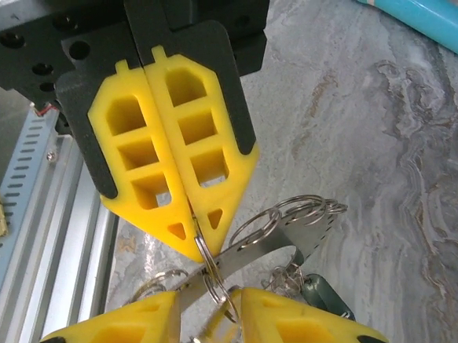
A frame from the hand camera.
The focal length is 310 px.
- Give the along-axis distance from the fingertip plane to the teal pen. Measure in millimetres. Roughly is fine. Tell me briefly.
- Approx. 290 mm.
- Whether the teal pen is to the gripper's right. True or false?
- true
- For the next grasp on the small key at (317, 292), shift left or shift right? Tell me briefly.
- right
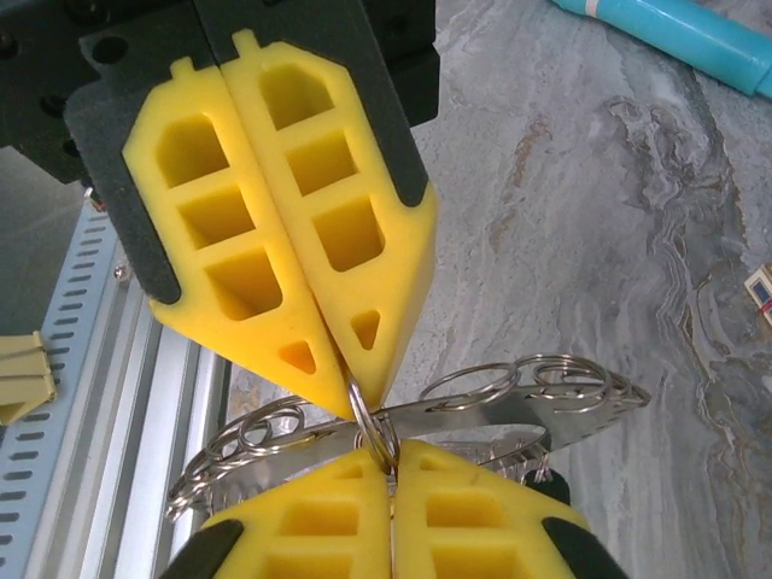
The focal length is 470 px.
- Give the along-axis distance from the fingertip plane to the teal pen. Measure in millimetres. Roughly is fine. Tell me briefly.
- Approx. 278 mm.
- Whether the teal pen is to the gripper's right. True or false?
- true
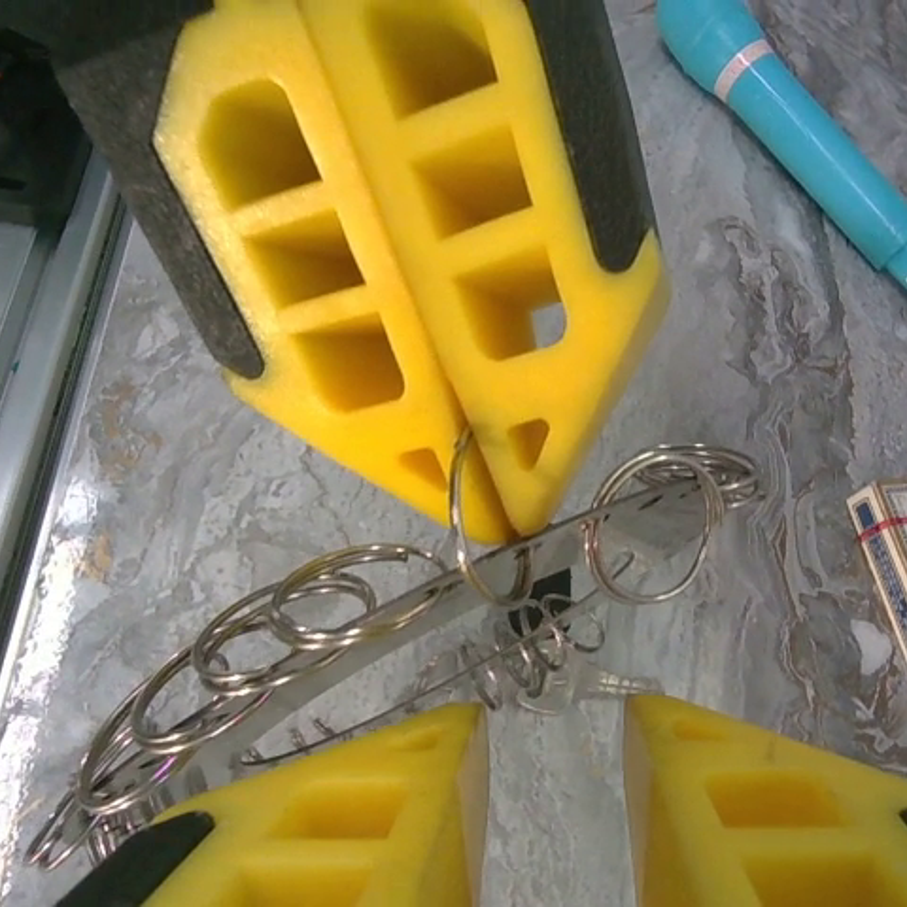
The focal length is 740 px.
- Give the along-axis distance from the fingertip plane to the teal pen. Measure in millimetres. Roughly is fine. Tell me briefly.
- Approx. 393 mm.
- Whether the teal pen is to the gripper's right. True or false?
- true
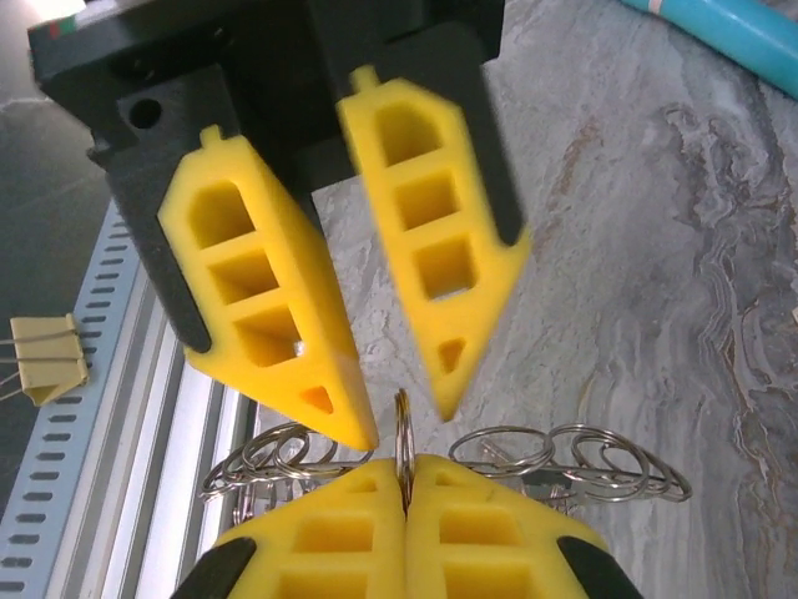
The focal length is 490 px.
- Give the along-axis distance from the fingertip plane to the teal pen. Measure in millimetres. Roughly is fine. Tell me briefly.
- Approx. 295 mm.
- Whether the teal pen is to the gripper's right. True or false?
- true
